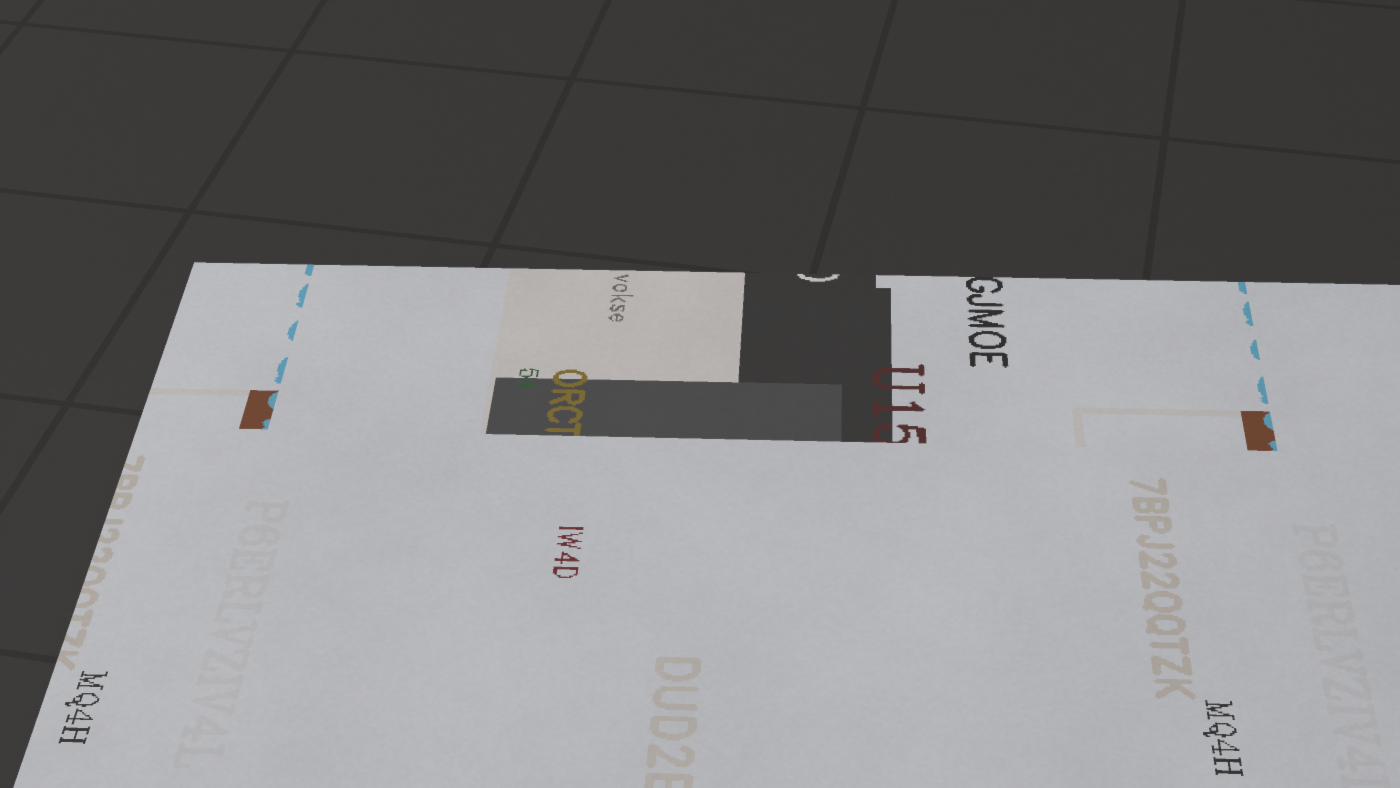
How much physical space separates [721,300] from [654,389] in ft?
0.077

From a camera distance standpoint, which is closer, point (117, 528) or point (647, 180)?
point (117, 528)

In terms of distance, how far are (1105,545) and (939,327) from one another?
52mm

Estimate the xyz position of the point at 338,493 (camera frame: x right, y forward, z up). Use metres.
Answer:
(-0.049, 0.359, -0.014)

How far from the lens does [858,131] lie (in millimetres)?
453

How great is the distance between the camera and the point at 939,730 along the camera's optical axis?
1.057ft

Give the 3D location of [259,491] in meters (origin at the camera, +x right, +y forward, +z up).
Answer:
(-0.060, 0.359, -0.013)

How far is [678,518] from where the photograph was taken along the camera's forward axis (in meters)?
0.354

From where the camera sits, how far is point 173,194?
440mm

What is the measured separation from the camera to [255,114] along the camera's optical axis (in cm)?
46.0

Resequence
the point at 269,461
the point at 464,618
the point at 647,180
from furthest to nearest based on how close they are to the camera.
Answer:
the point at 647,180 > the point at 269,461 > the point at 464,618

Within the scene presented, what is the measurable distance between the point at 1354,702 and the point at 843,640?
0.209 ft

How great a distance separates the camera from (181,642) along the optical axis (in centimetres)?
33.6

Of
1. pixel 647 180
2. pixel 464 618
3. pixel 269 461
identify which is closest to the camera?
pixel 464 618

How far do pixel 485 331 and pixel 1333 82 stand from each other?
6.63 inches

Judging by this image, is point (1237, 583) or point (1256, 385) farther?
point (1256, 385)

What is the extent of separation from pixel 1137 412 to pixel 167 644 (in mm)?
137

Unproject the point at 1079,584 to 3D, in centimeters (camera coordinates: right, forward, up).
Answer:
(4.9, 34.3, -2.5)

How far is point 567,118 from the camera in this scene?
1.500ft

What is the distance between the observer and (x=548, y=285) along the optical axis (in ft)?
1.299

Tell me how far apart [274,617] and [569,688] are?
0.134ft

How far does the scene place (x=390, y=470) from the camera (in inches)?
14.27

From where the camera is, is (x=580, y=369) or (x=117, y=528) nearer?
(x=117, y=528)
